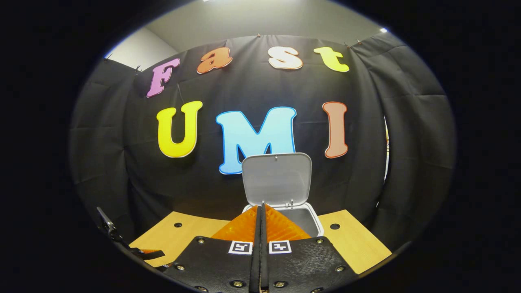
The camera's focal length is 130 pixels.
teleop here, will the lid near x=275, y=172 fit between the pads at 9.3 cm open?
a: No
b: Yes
a
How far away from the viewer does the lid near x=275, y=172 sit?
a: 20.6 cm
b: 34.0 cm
b
